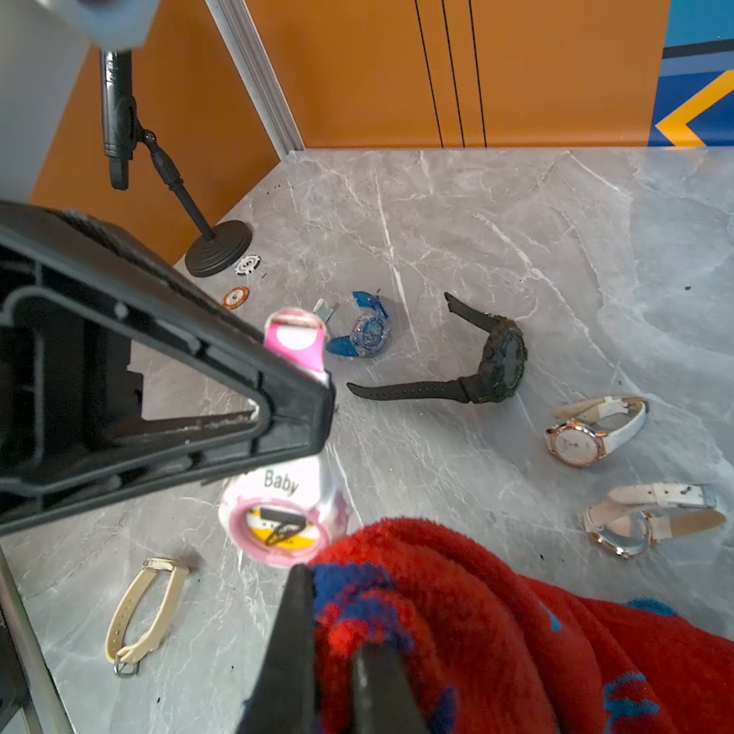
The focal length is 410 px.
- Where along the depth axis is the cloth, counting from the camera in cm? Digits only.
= 8.6
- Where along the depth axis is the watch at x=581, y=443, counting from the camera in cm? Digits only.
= 27.6
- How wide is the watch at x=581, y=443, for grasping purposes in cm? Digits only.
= 4.2
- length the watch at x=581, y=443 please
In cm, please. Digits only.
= 7.1
